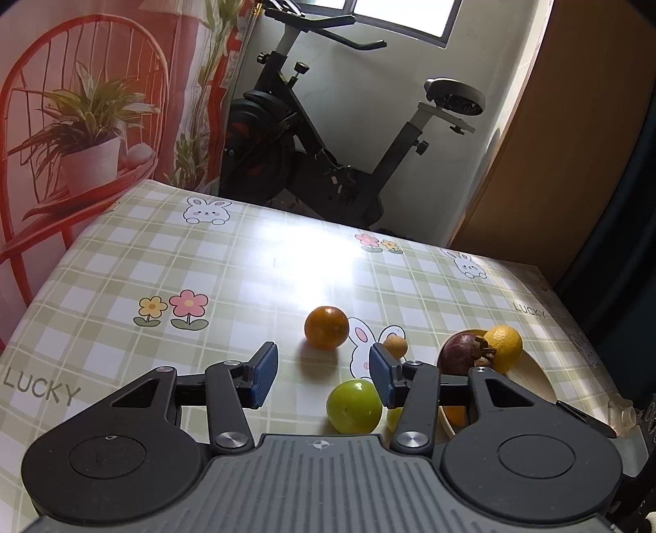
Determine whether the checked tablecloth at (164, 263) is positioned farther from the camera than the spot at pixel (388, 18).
no
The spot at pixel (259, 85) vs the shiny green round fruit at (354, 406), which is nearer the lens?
The shiny green round fruit at (354, 406) is closer.
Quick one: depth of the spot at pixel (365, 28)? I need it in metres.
0.960 metres, roughly.
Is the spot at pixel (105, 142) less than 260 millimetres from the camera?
no
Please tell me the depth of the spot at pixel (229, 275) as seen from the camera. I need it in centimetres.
Estimated at 34.4 centimetres.
